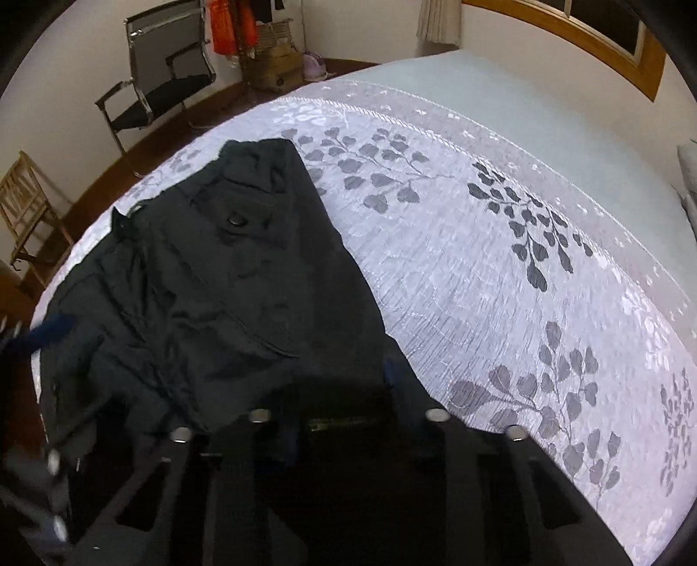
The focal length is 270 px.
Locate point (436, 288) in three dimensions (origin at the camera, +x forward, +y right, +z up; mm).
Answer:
(177, 61, 6)

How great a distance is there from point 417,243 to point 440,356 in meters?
0.09

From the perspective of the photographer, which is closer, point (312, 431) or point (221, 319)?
point (312, 431)

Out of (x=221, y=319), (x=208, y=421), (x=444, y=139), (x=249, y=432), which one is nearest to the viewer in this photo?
(x=249, y=432)

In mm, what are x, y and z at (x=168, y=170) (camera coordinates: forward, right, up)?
(269, -241, 169)

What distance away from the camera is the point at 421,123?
1.005 feet

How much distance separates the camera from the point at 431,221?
209 mm

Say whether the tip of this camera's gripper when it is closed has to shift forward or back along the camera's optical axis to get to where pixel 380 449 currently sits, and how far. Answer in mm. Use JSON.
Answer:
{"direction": "back", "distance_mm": 22}

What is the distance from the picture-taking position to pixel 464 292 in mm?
176

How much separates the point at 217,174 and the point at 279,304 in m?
0.19

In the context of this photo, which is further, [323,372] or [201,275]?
[201,275]

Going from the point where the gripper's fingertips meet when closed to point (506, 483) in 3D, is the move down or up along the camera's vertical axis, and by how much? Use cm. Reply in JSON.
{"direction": "down", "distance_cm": 1.9}

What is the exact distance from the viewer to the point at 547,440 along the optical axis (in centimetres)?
12.0

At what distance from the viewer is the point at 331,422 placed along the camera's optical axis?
11.3cm

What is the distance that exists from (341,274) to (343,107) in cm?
31.4

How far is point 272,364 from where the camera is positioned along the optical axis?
14.7cm

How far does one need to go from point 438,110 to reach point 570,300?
35.3 centimetres

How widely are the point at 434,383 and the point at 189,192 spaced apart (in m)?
0.28

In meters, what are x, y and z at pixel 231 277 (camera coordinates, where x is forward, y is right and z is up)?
(0.176, -0.082, 0.014)

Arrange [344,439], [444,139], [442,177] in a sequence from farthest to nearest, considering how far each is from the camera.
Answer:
1. [444,139]
2. [442,177]
3. [344,439]

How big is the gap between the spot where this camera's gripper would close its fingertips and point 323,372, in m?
0.02

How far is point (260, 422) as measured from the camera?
8.5 cm

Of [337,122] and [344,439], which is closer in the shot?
[344,439]

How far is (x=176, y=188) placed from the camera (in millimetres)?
234

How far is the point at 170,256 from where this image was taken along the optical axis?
0.19 m

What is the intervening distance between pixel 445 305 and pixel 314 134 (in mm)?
259

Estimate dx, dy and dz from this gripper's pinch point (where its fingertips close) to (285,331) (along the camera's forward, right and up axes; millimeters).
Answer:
(27, -39, 15)
